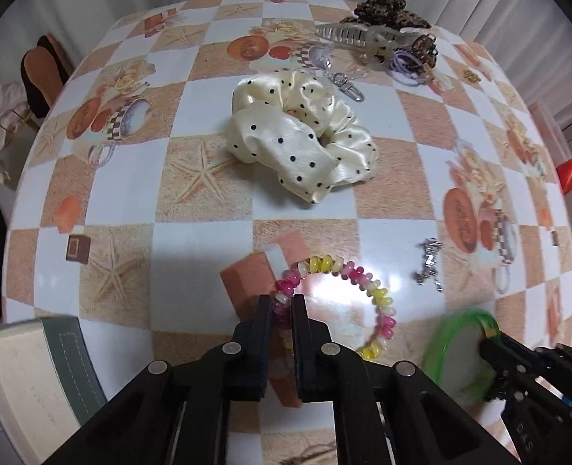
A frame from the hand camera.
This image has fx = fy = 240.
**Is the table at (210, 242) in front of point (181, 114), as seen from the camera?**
Yes.

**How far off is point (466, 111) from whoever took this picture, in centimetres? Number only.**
19.2

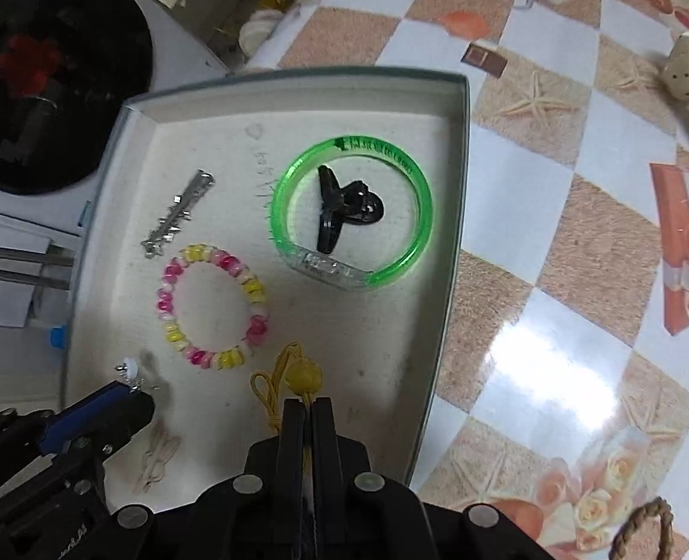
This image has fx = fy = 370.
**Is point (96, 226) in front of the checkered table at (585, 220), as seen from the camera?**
No.

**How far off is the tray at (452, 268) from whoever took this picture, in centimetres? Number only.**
14.4

